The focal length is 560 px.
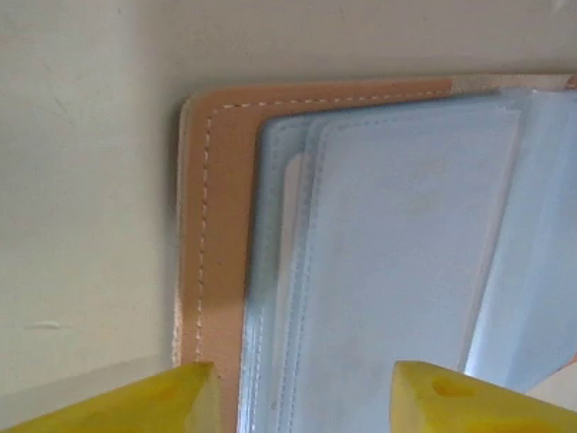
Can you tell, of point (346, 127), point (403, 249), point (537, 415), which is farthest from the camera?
point (403, 249)

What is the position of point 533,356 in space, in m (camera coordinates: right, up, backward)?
(0.077, -0.044, -0.176)

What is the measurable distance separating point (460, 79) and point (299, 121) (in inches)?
1.82

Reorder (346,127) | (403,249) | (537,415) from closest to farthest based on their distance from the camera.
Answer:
(537,415) < (346,127) < (403,249)

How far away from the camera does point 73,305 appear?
0.089 meters

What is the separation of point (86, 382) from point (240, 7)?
0.219 ft

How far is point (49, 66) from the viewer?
73 mm

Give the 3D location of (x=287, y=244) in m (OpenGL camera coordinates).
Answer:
(0.000, -0.005, -0.099)

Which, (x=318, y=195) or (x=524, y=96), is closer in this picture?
(x=318, y=195)

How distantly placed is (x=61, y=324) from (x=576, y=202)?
134 mm

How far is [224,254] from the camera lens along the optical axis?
0.309ft

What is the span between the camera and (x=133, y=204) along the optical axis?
0.088 metres

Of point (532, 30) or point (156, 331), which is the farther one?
point (532, 30)

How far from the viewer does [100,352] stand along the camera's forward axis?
0.095m

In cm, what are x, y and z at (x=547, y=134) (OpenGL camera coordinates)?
(6.2, 2.0, -13.3)

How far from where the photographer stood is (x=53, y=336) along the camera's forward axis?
89 millimetres

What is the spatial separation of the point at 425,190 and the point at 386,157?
0.015 meters

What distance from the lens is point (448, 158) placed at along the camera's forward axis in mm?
114

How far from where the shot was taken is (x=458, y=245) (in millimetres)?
128

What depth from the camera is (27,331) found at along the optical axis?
87mm

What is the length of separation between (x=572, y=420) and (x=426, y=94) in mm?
63

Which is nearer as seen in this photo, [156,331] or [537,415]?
[537,415]
